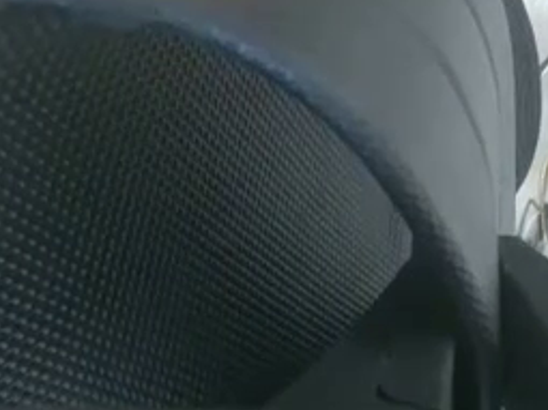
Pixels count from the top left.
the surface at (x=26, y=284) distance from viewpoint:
10.1 centimeters
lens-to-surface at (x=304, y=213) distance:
12.9 centimeters
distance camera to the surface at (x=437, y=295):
7.9 centimeters
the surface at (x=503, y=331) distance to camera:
8.7 centimeters
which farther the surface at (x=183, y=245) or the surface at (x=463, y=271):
the surface at (x=183, y=245)
